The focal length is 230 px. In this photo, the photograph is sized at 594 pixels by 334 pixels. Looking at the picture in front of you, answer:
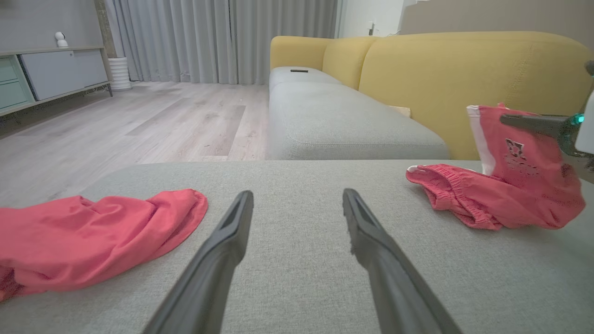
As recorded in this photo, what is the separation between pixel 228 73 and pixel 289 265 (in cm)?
386.2

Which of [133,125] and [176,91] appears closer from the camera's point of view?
[133,125]

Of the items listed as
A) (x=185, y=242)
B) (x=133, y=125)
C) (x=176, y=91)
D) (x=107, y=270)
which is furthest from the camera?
(x=176, y=91)

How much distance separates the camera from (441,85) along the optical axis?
2.734 ft

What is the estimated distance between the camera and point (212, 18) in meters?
3.143

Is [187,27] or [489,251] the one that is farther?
[187,27]

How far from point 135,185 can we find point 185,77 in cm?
380.1

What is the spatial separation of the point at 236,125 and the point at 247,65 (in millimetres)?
2162

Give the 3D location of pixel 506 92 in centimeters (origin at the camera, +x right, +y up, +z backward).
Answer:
(58.9, 23.9, -60.9)

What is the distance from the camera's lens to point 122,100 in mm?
2318

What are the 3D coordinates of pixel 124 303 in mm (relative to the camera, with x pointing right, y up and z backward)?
(-153, -112, -193)

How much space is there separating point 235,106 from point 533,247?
2.402 metres

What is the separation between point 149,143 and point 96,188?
1.234 metres

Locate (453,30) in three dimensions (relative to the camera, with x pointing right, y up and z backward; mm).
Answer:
(831, 781, -1163)

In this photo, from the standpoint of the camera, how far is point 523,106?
1.963ft

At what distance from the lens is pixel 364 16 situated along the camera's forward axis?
2304 millimetres

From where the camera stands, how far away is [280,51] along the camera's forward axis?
266.6 cm

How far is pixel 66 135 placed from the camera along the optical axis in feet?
4.794

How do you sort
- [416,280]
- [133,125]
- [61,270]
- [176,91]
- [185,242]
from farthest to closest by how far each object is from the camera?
[176,91] → [133,125] → [185,242] → [61,270] → [416,280]

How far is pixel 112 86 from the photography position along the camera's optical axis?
8.733ft

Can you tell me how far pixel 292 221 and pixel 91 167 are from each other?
4.433 ft

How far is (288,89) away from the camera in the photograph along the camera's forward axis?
4.194 feet

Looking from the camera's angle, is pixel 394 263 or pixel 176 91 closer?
pixel 394 263
